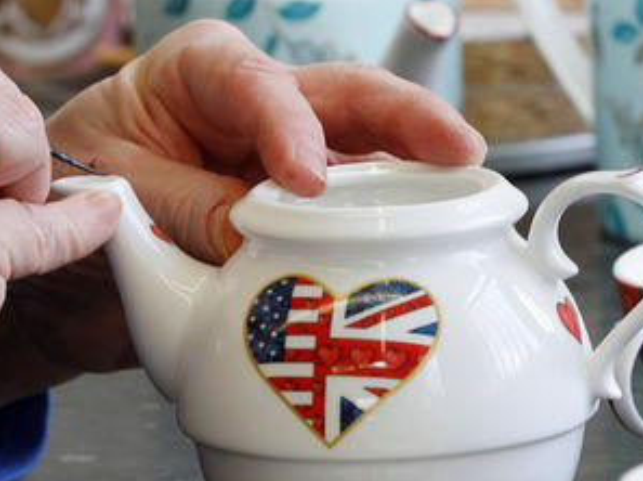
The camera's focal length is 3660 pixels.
What depth would a depth sensor at the camera report for the white teapot at (x=384, y=352)?
~0.907 m.
Where along the depth axis is point (x=20, y=395), counting from the camera?
~1.065 m.
How far from the camera would you say point (x=250, y=76) is?
~1.032 m.
What's the camera's distance to point (x=284, y=133)?
~0.989 m.
